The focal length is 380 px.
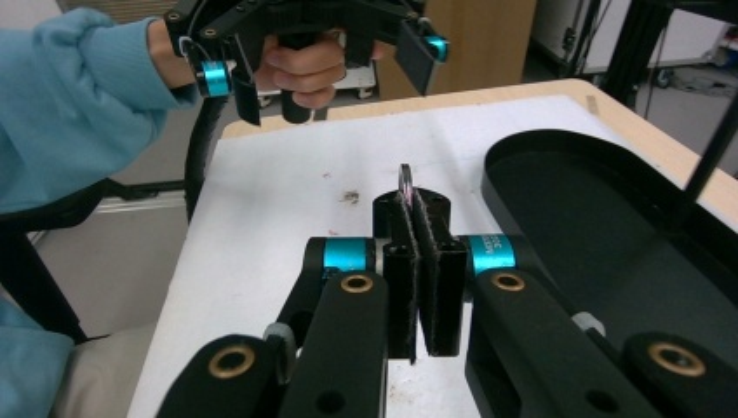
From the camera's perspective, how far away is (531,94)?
595 mm

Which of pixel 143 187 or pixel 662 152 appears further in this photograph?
pixel 143 187

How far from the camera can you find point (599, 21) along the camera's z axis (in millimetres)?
1132

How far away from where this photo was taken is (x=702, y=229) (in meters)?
0.310

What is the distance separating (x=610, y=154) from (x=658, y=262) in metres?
0.132

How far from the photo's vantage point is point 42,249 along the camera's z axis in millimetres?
1414

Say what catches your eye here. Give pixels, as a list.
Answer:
- ring (404,180)

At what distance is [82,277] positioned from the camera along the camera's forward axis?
1.290 meters

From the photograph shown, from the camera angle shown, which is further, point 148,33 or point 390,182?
point 390,182

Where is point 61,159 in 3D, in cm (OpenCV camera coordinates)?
(-26.2, -4.2, 32.0)

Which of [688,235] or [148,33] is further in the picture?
[688,235]

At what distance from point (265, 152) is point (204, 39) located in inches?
12.73

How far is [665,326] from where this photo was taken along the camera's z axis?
0.872ft

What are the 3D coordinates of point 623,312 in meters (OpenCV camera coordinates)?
(0.188, 0.077, 0.277)

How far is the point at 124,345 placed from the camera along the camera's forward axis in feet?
1.484

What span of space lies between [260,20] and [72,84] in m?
0.190

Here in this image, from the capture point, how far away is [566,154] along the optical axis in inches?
16.89

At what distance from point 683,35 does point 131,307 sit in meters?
2.694
